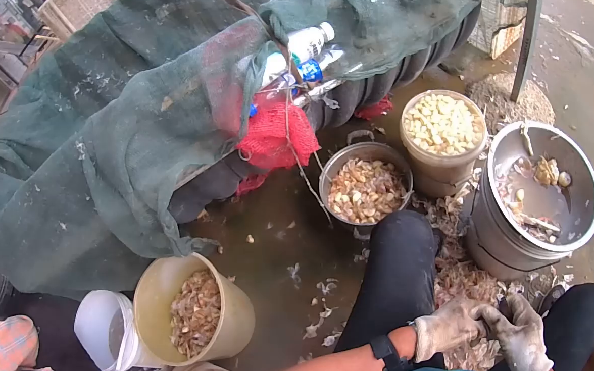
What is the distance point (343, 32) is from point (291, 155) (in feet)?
0.945

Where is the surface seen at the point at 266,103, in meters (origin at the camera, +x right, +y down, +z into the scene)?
(-0.059, -0.159, 0.584)

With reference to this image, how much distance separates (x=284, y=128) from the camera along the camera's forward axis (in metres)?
0.566

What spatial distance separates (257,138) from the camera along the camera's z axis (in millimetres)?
567

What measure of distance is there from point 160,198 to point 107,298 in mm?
737

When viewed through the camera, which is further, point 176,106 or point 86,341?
point 86,341

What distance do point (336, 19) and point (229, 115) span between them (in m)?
0.303

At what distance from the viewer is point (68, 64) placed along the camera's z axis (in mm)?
1129

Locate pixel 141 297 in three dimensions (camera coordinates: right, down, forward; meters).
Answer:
(-0.459, 0.338, 0.797)

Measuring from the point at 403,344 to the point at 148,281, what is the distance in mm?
761

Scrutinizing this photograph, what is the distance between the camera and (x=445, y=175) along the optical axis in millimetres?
827

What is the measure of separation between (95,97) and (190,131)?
117.2 centimetres

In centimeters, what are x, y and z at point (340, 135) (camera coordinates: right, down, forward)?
(16.6, -18.7, 115.1)

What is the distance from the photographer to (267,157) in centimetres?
61.9

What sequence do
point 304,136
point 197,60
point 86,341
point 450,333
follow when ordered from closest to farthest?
point 450,333
point 197,60
point 304,136
point 86,341

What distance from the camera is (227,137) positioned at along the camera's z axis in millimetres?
574

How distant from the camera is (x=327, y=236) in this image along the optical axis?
102.3 centimetres

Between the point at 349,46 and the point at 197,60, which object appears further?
the point at 349,46

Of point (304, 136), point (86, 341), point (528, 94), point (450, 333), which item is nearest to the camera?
point (450, 333)

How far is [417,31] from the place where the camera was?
24.71 inches

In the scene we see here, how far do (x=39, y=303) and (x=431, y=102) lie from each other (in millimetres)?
1350

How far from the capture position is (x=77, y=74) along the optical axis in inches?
46.69

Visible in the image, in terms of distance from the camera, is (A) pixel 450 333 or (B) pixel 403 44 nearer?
(A) pixel 450 333
